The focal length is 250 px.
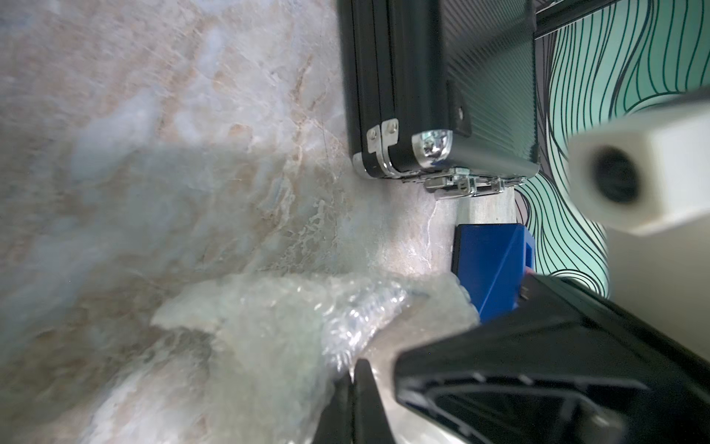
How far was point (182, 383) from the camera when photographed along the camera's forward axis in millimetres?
101

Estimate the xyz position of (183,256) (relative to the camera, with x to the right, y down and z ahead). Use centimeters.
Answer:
(-6.9, 1.2, 10.2)

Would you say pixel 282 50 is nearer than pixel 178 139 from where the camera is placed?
No

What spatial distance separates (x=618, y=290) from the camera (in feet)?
0.36

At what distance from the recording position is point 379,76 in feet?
0.47

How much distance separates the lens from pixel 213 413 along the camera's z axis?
0.11 metres

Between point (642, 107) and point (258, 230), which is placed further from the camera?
point (642, 107)

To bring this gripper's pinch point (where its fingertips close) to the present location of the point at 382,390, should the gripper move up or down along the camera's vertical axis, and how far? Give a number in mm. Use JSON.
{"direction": "down", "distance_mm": 21}

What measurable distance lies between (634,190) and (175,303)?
0.554ft

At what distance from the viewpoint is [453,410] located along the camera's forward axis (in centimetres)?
10.9

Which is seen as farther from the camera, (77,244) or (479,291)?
(479,291)

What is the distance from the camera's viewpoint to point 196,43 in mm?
108

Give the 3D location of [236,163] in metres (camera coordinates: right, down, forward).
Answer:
(-0.054, -0.027, 0.119)

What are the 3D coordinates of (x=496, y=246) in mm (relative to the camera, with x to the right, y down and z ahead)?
(148, 21, 254)

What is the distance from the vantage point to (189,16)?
0.11 metres

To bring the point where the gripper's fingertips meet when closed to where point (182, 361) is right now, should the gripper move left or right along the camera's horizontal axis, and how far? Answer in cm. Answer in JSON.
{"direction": "left", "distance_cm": 6.9}

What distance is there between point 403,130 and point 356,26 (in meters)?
0.07

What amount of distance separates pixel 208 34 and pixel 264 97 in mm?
32

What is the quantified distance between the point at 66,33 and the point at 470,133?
0.18 meters

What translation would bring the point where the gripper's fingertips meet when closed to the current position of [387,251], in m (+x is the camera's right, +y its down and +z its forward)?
(0.029, -0.031, 0.100)

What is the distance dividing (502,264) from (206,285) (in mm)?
256

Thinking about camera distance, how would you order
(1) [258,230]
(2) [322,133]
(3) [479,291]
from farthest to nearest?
(3) [479,291] → (2) [322,133] → (1) [258,230]

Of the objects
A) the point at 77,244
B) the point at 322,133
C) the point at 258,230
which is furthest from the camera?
the point at 322,133

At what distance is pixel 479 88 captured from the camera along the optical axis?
6.85 inches

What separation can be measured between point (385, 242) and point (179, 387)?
5.60 inches

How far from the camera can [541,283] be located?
0.440 feet

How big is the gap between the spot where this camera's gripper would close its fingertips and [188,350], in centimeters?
6.8
